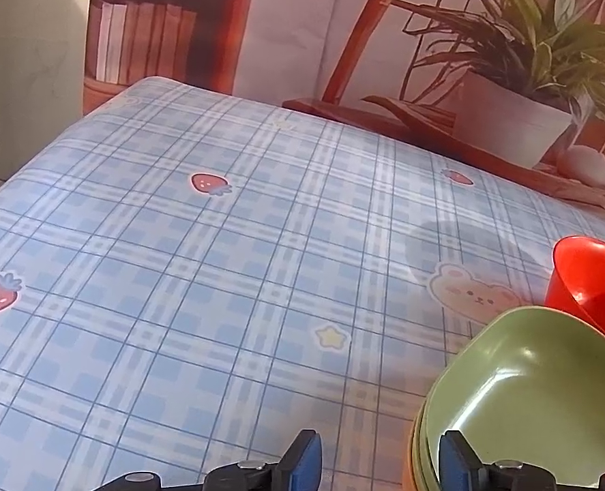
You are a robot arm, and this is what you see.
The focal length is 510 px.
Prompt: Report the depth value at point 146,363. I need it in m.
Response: 0.211m

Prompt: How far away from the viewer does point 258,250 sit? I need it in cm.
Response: 29.1cm

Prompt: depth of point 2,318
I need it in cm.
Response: 21.2cm

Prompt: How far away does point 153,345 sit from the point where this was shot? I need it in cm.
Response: 22.0cm

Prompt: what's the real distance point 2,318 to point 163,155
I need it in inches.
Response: 7.1in

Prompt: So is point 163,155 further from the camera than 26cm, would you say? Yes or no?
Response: Yes

